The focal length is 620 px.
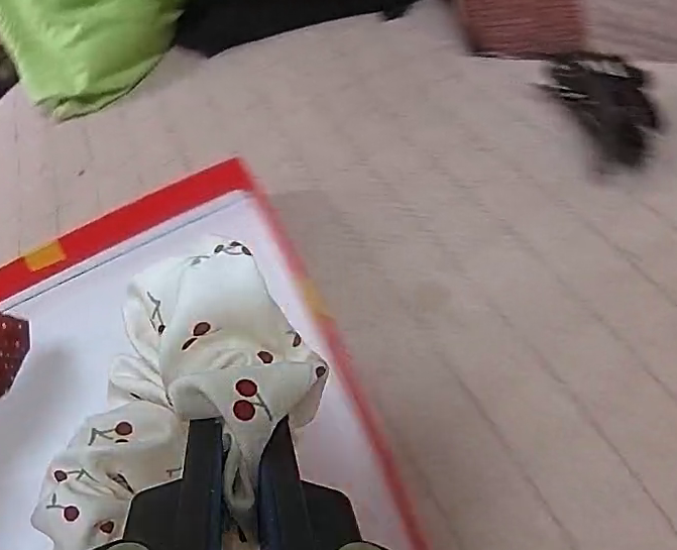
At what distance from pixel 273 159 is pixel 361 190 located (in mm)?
71

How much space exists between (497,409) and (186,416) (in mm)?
152

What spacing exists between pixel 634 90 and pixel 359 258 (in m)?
0.180

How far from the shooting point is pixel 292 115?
0.420 meters

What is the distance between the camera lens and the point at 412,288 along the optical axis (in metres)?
0.297

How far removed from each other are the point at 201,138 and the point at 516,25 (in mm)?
255

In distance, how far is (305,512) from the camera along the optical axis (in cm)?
8.8

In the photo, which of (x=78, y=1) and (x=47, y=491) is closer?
(x=47, y=491)

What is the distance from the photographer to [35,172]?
0.477 m

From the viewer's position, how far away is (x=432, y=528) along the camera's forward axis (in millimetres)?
212

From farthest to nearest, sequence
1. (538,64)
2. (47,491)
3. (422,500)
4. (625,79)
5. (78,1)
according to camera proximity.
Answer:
1. (78,1)
2. (538,64)
3. (625,79)
4. (422,500)
5. (47,491)

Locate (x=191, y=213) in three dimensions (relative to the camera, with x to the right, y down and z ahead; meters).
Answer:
(-0.087, -0.037, 0.362)

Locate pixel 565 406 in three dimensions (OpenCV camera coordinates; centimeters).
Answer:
(9.2, 5.1, 23.2)

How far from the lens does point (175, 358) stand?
133mm

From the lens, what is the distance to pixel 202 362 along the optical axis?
0.422ft

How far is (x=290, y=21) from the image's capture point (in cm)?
49.5

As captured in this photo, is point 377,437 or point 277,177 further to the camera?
point 277,177
